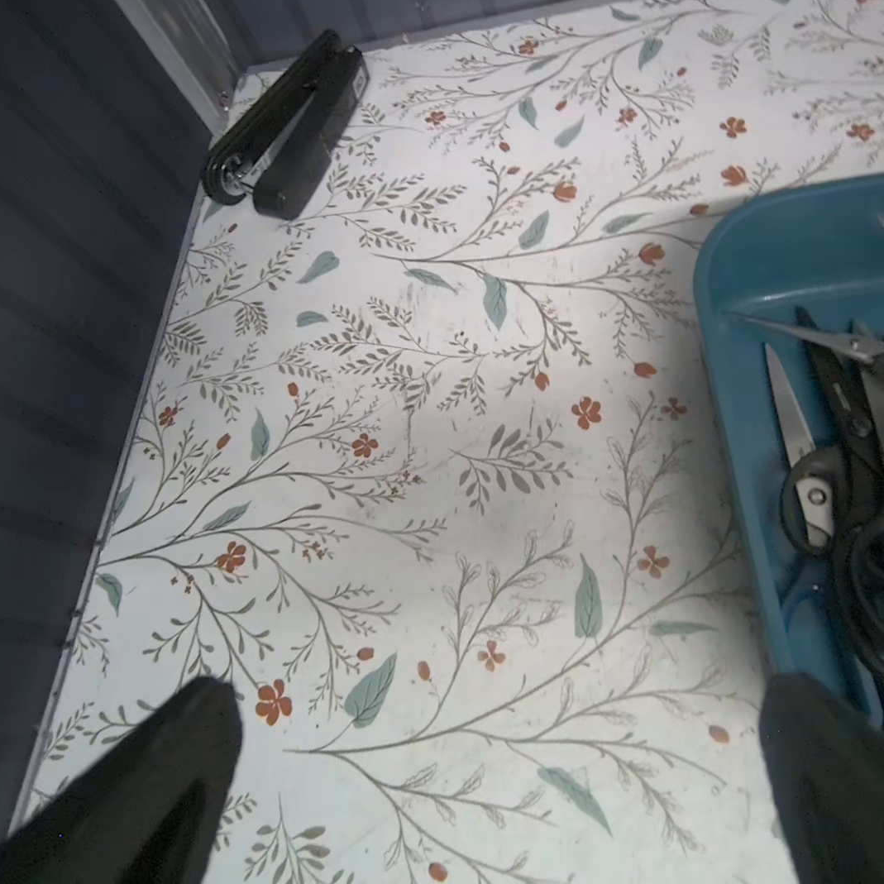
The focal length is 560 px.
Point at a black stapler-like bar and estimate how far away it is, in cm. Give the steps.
Location: (270, 155)
Edges: (242, 199), (348, 46)
Size in pixels = √((348 − 242)² + (199 − 46)²) = 186 px
True size ≈ 14.1 cm
Depth = focal length × true size / size in pixels = 560 × 14.1 / 186 = 42.5 cm
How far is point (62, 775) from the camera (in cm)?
27.8
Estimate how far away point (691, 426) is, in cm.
29.0
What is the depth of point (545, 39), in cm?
44.0
